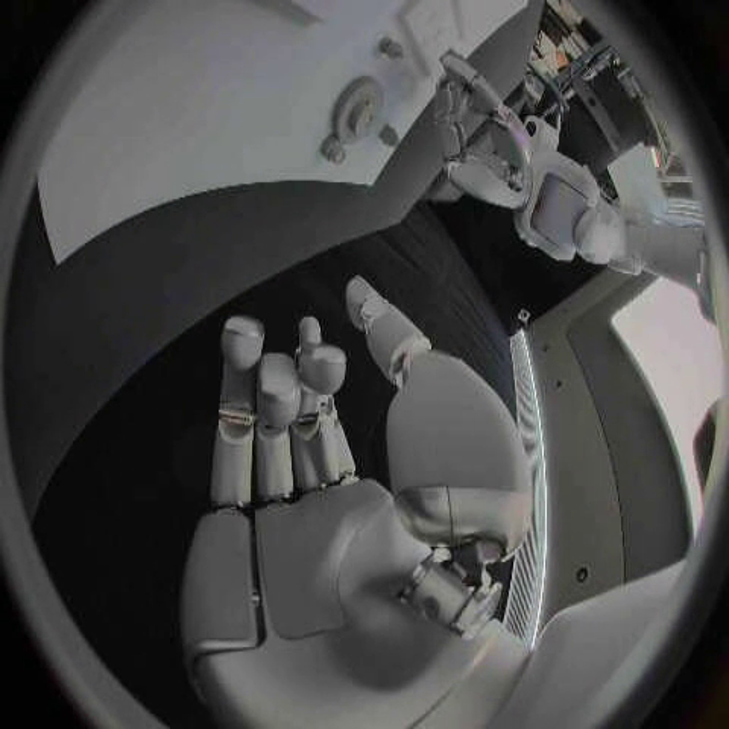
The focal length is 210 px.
Operator: What's the range from the camera to point (345, 236)?
[a] 12.2 inches
[b] 17.1 inches
[c] 24.1 inches
Robot: b
Operator: how far away is point (407, 225) from the camera in this shot
[a] 75.3 inches
[b] 45.0 inches
Robot: a
Operator: Is point (290, 255) farther from the camera than point (310, 214)?
[a] Yes
[b] No
Robot: a
Operator: In this picture, how far from the camera is point (225, 251)?
[a] 4.8 inches
[b] 7.0 inches
Robot: b
Operator: Give me the direct distance from point (345, 236) to point (407, 225).
[a] 131.8 inches
[b] 242.5 inches
[c] 71.6 inches
[d] 446.0 inches
Robot: c
Operator: Which is the closer of the two, point (284, 190) or point (316, 138)?
[a] point (284, 190)
[b] point (316, 138)
Robot: b
Operator: I need the actual distance from point (225, 251) to point (284, 190), not the on-screen one.
[a] 0.5 inches
[b] 3.2 inches
[c] 0.9 inches
[d] 1.7 inches
Robot: b
Operator: Give me the direct distance from point (290, 255) to point (310, 214).
[a] 4.6 inches
[b] 1.6 inches
[c] 2.7 inches
Robot: c
